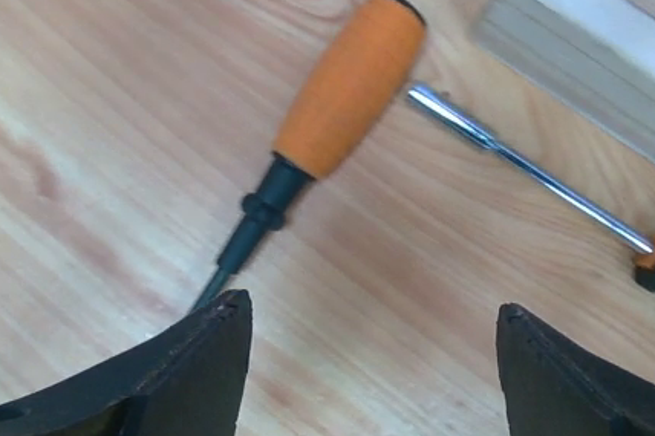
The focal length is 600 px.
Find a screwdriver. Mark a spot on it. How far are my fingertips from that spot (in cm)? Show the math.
Where the fingertips would meet: at (372, 313), depth ≈ 14.9 cm
Screwdriver: at (360, 72), depth ≈ 19.1 cm
Ahead = object depth - fingertip depth = 19.1 - 14.9 = 4.2 cm
Right of the fingertips ≈ -0.4 cm
Down from the fingertips ≈ -7.2 cm
Total distance = sqrt(ahead^2 + right^2 + down^2) = sqrt(4.2^2 + (-0.4)^2 + (-7.2)^2) = 8.3 cm
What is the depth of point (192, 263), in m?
0.21
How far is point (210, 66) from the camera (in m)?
0.21
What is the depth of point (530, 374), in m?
0.11
